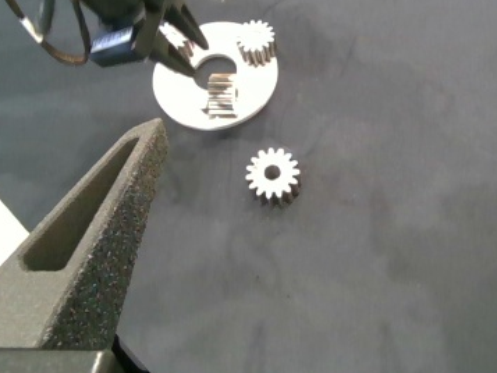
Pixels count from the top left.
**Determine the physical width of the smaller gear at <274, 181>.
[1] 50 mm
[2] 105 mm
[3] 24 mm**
1

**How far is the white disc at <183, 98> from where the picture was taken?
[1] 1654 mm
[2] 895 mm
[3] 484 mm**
3

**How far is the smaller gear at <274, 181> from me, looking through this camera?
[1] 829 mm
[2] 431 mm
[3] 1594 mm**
2

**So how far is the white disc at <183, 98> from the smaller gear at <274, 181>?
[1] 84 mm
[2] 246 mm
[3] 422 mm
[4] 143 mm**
4

